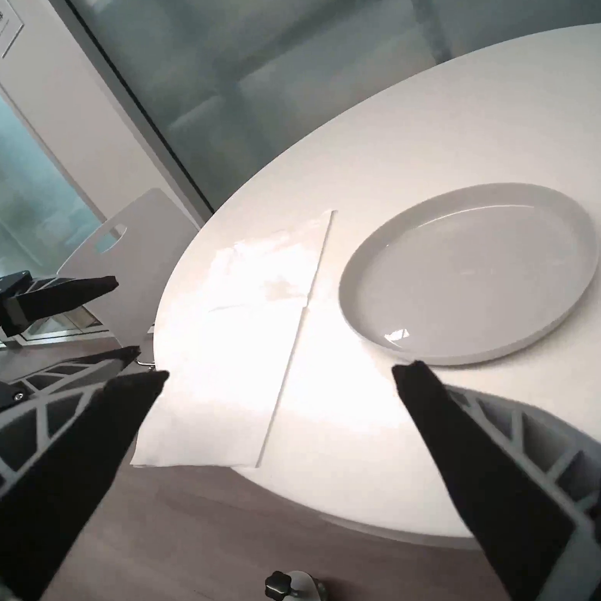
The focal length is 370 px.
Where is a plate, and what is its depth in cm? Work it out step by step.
Location: (471, 273)
Opposite edges: (342, 313), (598, 239)
Size in pixels = √((598 - 342)² + (313 - 239)²) = 266 px
Actual size ≈ 18.0 cm
Depth = focal length · actual size / size in pixels = 370 · 18.0 / 266 = 25.0 cm
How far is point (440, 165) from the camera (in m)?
0.419
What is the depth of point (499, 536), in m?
0.064
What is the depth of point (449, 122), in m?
0.498
